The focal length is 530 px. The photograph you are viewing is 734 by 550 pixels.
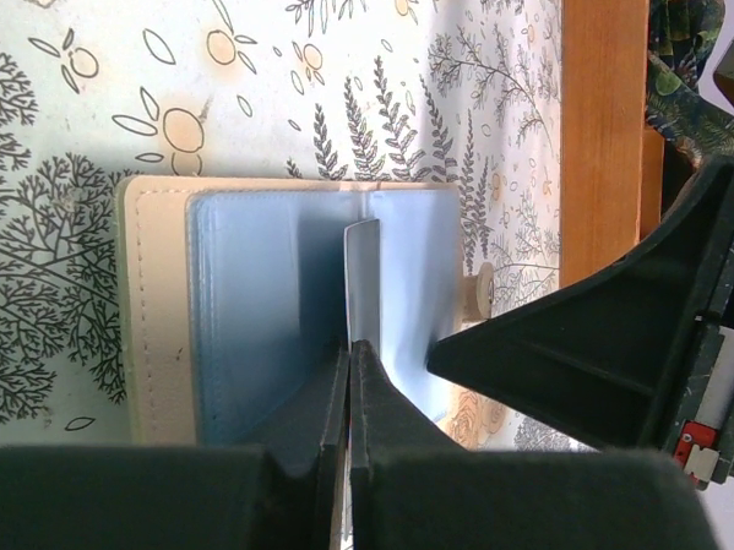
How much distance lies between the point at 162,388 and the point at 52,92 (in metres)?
0.06

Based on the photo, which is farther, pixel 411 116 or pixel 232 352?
pixel 411 116

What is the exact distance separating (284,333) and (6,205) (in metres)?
0.07

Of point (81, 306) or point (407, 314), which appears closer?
point (81, 306)

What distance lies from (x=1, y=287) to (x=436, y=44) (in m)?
0.18

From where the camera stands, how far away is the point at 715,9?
321mm

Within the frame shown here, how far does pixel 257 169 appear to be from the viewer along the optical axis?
0.460ft

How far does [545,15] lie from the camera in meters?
0.31

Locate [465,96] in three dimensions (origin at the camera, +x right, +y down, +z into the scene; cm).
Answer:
(4.3, -7.9, 23.4)

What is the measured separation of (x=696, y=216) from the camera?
0.17 meters

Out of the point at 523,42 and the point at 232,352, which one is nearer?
the point at 232,352

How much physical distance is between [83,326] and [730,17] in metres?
0.69

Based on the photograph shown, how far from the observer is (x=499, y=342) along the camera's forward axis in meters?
0.20

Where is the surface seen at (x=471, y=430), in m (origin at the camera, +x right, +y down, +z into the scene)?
(0.053, 0.079, 0.266)

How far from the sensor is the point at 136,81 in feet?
0.36

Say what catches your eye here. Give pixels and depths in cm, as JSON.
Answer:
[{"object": "card holder", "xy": [254, 304], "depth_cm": 12.8}]

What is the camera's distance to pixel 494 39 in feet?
0.84

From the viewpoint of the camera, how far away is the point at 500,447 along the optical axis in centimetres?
30.2
